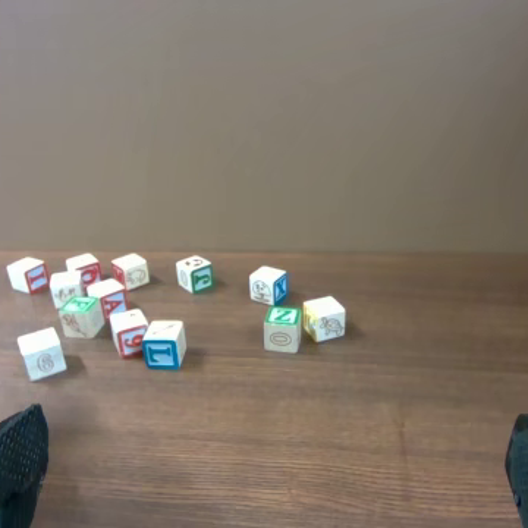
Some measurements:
[request] Which direction word would mislead someone about where the pale cube at <40, 345> is relative to the blue-edged cube at <163, 339>, left or right?
[reply] right
[request] If the pale cube at <40, 345> were shoved to the right across the picture, would it head toward the edge or the middle?
[reply] the middle
[request] Suppose a half-photo thumbnail must include the blue-edged cube at <163, 339>. Which half, right or left, should it show?
[reply] left
